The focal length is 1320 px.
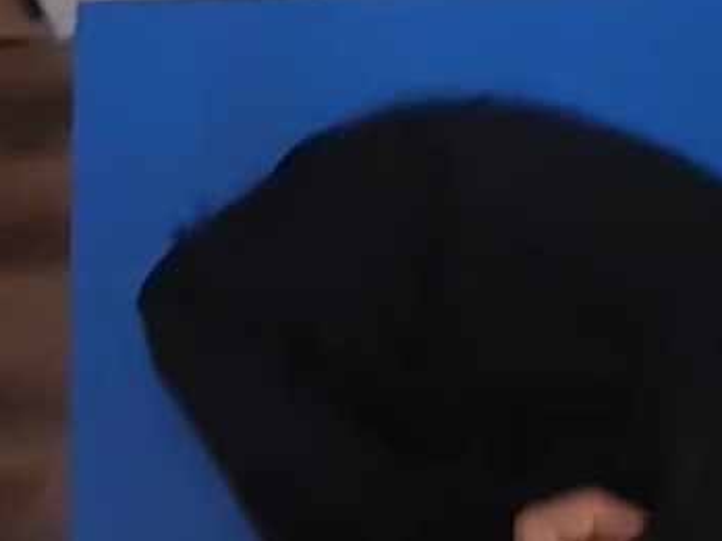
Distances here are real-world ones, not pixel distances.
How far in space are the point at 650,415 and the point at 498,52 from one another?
1.050 ft

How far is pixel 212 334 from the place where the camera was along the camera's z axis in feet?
2.56

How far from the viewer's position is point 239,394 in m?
0.77

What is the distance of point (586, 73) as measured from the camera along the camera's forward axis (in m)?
0.97

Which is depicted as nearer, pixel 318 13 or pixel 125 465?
pixel 125 465

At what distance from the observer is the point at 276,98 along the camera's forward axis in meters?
0.94

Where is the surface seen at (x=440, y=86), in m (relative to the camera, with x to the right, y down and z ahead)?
(0.058, -0.133, 0.957)

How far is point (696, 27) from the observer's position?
96.4cm

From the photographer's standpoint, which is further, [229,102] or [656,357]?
[229,102]

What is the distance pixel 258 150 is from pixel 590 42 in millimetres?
258

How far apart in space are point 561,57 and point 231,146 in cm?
25.2

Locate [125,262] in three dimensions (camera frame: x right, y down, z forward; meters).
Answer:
(-0.151, -0.005, 0.855)

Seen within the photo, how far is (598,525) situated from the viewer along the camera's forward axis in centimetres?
44.5

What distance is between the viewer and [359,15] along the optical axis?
0.96m

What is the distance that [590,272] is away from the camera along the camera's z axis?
2.548 ft

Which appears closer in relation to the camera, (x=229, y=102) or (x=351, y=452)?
(x=351, y=452)

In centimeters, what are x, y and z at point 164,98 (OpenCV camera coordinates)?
(-13.1, -11.5, 89.4)

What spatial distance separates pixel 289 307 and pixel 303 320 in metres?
0.01

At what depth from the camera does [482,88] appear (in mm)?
963

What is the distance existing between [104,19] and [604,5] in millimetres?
363

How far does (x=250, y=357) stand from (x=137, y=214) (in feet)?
0.49
